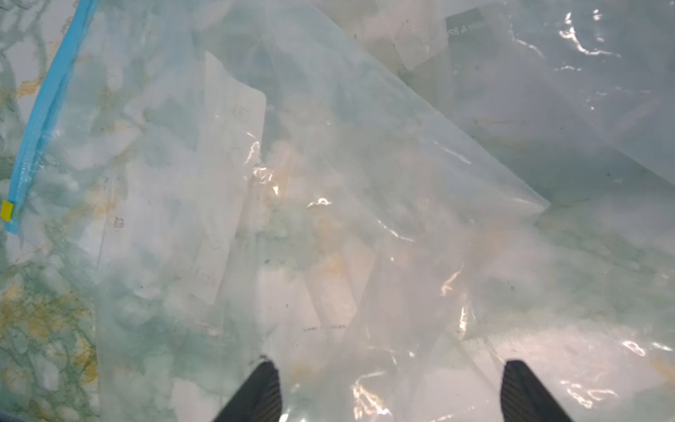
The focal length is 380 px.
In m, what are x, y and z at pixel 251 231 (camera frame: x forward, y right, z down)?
(0.242, -0.050, 0.010)

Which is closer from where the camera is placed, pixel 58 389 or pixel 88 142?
pixel 88 142

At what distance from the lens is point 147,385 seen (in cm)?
28.9

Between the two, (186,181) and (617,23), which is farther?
(186,181)

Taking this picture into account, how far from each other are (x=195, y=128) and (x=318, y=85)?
0.089 m

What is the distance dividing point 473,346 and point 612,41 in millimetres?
155

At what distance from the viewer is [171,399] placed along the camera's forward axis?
0.282 m

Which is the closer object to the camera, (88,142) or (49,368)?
(88,142)

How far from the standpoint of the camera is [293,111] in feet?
0.729

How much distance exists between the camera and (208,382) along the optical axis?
26.8 centimetres

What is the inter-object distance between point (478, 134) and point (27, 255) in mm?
344

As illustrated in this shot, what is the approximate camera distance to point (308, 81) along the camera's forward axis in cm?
21.6

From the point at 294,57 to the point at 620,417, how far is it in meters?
0.241

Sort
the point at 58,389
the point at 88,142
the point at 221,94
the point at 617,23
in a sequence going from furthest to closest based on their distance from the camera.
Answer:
1. the point at 58,389
2. the point at 88,142
3. the point at 221,94
4. the point at 617,23

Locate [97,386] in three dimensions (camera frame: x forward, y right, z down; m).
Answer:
(0.308, -0.170, 0.115)

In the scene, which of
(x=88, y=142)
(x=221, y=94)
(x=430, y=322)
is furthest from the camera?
(x=88, y=142)

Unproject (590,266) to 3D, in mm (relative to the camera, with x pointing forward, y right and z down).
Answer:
(172, 122, 25)

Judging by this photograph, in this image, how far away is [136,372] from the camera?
292 mm

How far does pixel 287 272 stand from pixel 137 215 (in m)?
0.119

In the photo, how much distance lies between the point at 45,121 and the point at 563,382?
376 millimetres

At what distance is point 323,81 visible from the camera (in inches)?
8.37

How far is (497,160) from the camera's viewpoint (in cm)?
18.2

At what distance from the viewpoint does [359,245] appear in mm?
216
